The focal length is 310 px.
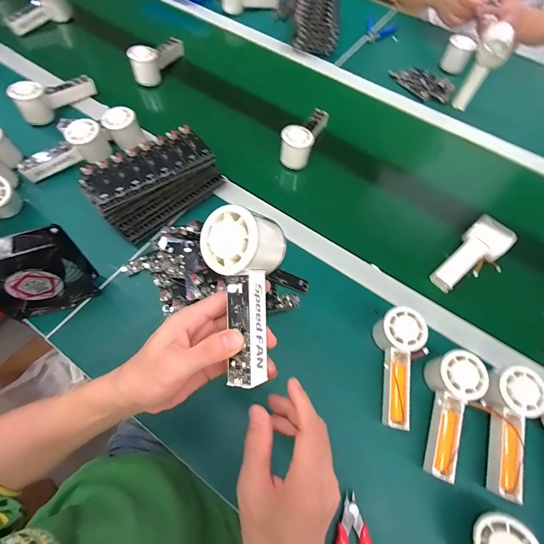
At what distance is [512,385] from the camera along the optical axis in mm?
392

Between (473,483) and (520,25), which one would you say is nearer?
(473,483)

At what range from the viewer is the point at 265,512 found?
9.38 inches

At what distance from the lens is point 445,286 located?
0.509 metres

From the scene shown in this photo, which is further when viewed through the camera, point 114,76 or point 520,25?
point 114,76

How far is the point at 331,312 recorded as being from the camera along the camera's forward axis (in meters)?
0.535

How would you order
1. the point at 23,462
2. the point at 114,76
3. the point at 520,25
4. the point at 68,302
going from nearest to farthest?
the point at 23,462
the point at 68,302
the point at 520,25
the point at 114,76

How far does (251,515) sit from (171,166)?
1.541 feet

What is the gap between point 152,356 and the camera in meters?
0.264

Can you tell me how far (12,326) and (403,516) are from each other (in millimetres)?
1699

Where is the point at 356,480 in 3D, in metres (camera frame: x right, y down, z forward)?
(0.119, 0.295, 0.442)

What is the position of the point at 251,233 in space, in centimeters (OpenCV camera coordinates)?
(-1.6, -3.0, 24.5)

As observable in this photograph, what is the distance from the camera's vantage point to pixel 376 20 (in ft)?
2.921

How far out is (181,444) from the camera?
1.611 ft

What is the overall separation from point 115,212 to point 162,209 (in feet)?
0.237

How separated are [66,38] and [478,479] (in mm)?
1327

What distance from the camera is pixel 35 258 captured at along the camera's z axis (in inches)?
15.85

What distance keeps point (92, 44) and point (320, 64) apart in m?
0.900

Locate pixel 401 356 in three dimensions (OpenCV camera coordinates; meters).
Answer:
(0.177, 0.115, 0.425)

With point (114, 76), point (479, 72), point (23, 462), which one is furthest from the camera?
point (114, 76)

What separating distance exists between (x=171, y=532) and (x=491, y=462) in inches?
15.57

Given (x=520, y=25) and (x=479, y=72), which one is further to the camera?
(x=520, y=25)

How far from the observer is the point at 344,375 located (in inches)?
19.78
